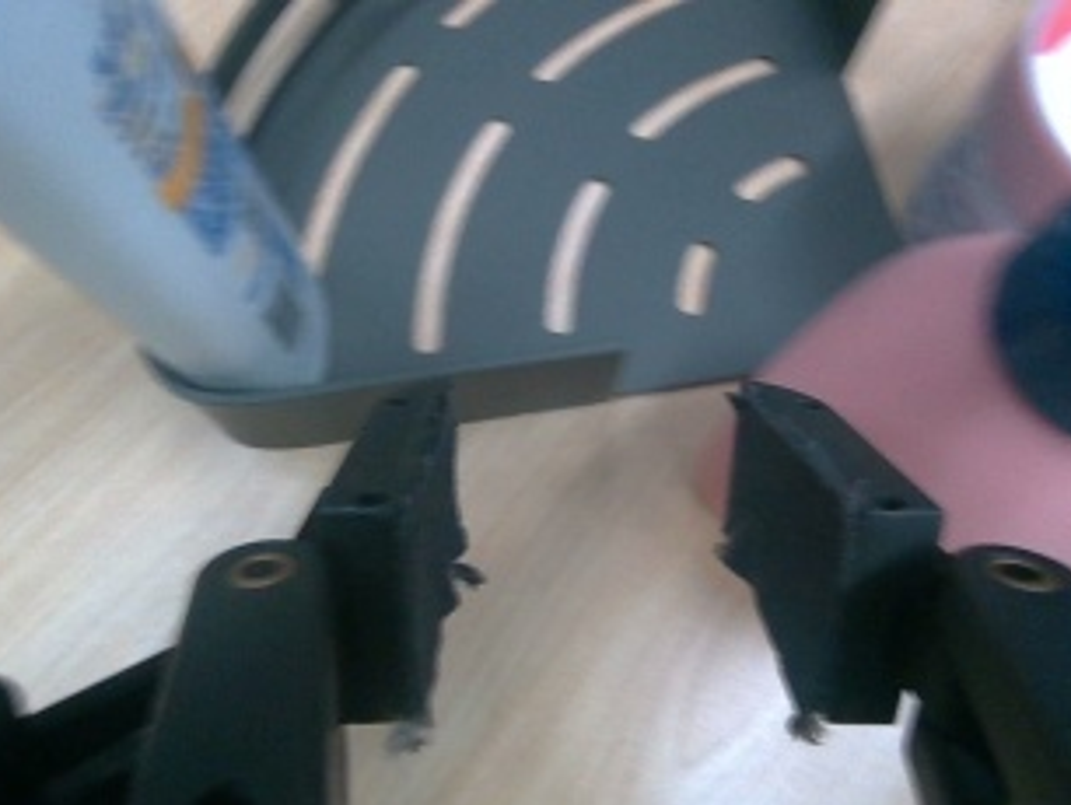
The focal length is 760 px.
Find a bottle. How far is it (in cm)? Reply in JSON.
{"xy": [43, 96], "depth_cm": 10.2}
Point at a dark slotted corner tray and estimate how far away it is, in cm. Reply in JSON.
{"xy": [558, 253], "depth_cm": 23.7}
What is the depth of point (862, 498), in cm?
7.6
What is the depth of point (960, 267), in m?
0.123
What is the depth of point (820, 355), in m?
0.139
